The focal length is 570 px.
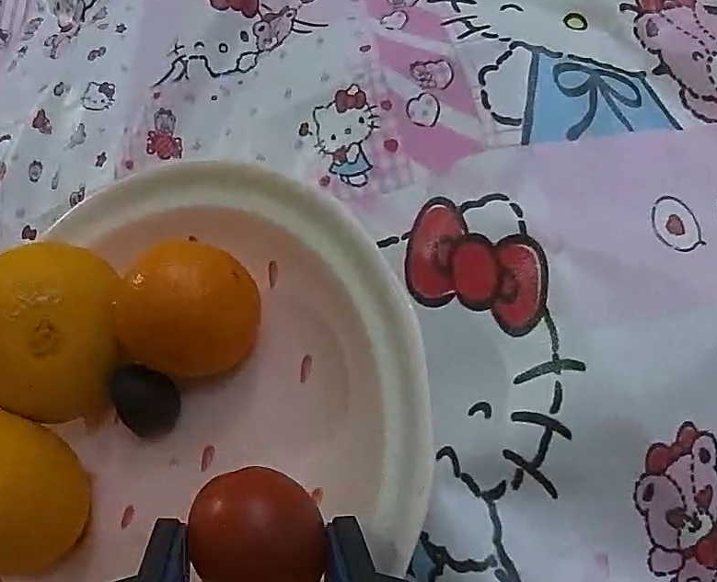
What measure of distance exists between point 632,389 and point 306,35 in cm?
17.6

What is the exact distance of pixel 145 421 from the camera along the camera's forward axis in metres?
0.17

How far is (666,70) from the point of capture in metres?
0.15

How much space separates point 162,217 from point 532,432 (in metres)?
0.14

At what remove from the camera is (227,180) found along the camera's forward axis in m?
0.18

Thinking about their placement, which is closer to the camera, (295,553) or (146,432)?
(295,553)

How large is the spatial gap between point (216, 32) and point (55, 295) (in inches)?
5.46

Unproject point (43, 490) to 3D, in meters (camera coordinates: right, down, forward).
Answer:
(-0.095, 0.059, 0.145)

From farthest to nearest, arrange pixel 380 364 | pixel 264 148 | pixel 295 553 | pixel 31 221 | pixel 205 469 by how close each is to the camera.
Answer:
pixel 31 221, pixel 264 148, pixel 205 469, pixel 380 364, pixel 295 553

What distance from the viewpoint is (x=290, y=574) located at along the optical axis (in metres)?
0.10

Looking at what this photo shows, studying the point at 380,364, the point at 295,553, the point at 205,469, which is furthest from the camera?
the point at 205,469

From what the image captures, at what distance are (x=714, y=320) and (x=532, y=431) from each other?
2.22 inches

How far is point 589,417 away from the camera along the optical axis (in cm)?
12.3

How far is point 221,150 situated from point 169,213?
3.3cm

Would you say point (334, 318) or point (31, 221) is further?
point (31, 221)

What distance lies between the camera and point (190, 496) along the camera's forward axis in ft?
0.53

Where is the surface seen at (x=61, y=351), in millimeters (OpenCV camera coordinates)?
(-90, 16, 156)

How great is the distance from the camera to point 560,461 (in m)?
0.12

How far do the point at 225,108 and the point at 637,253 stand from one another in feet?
0.51

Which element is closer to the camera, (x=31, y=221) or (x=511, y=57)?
(x=511, y=57)

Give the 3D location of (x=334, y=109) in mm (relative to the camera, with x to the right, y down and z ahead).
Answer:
(-6, -64, 193)

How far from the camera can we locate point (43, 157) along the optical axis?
0.23 meters

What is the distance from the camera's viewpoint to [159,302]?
155mm
